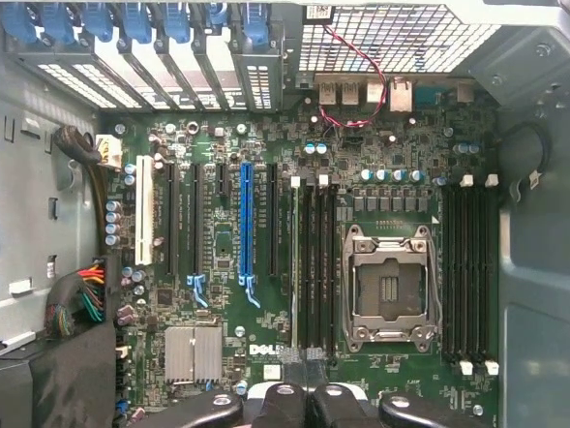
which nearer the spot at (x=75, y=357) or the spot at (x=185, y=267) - the spot at (x=75, y=357)
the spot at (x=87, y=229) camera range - 29.7 centimetres
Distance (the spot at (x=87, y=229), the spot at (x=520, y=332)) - 34.4 centimetres
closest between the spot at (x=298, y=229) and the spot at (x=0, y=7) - the spot at (x=0, y=7)
